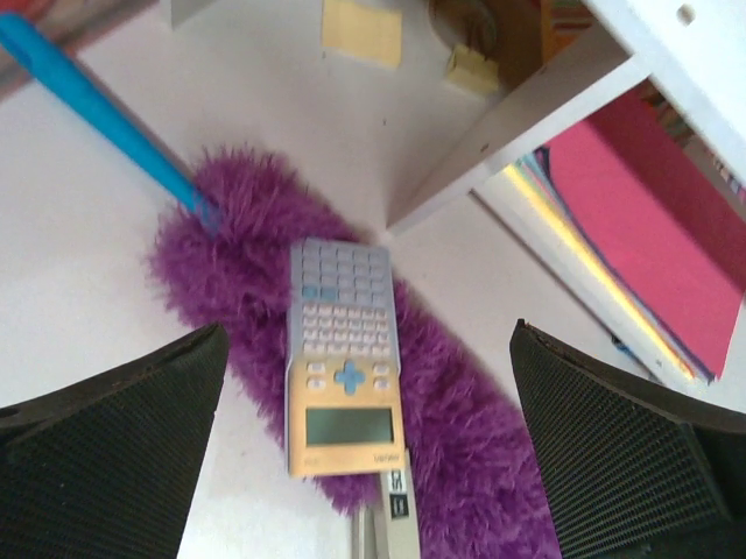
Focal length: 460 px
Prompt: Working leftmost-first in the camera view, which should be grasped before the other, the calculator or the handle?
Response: The handle.

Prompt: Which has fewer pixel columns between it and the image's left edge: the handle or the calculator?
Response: The handle.

